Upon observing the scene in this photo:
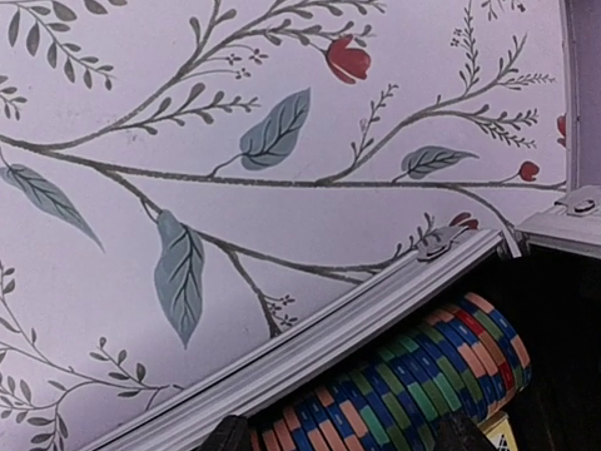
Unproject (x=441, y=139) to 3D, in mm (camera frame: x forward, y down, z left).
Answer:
(144, -31, -50)

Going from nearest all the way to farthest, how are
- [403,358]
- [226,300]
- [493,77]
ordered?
[403,358], [226,300], [493,77]

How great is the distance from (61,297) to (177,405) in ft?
0.156

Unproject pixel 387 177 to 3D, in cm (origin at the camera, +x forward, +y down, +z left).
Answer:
(13.9, -1.6, -2.9)

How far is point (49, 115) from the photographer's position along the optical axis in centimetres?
11.3

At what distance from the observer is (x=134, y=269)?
4.77 inches

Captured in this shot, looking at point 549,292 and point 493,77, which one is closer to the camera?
point 549,292

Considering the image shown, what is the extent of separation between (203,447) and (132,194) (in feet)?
0.244

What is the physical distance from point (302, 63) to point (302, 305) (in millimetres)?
77

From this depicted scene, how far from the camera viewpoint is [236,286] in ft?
0.422

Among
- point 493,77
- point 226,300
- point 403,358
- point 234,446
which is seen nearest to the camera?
point 234,446

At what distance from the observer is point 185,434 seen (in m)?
0.098

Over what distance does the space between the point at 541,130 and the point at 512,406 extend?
11.1 cm

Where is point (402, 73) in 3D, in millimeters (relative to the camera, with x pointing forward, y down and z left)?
(139, -53, -35)

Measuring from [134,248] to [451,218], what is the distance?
0.107 metres

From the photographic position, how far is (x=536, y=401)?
115 mm

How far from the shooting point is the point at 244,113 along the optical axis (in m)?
0.127

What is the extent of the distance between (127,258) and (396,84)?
0.104 metres

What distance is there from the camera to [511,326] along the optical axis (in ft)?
0.345

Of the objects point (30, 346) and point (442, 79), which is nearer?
point (30, 346)

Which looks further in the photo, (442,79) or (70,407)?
(442,79)

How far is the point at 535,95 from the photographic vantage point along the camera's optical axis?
0.507 feet

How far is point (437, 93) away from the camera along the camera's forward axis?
0.143 metres
